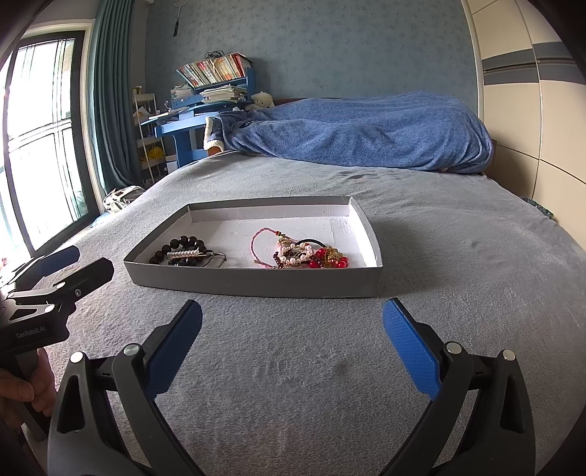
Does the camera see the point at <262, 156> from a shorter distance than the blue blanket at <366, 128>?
No.

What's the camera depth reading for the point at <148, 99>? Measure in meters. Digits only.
1.57

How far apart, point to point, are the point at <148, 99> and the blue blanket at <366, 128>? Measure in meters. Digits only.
2.08

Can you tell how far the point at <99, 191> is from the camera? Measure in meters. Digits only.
1.42

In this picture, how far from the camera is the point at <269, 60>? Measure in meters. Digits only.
1.39

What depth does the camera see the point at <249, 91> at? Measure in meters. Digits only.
1.43

